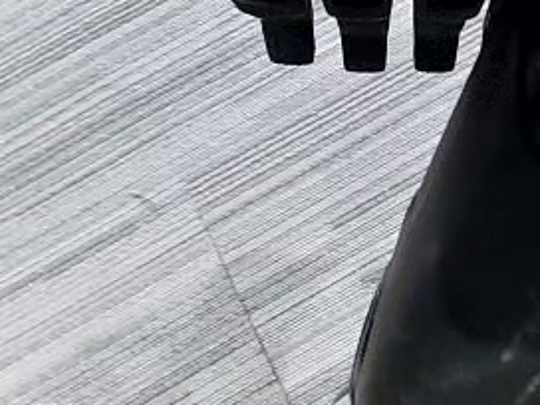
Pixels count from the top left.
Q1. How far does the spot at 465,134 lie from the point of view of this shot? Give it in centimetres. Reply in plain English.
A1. Maybe 6.7 cm.

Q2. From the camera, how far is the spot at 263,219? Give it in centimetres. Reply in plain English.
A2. 65.4 cm from the camera.

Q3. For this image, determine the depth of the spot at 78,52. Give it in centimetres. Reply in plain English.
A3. Looks like 76.4 cm.

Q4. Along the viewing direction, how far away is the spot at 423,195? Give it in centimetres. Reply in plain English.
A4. Looks like 8.4 cm.

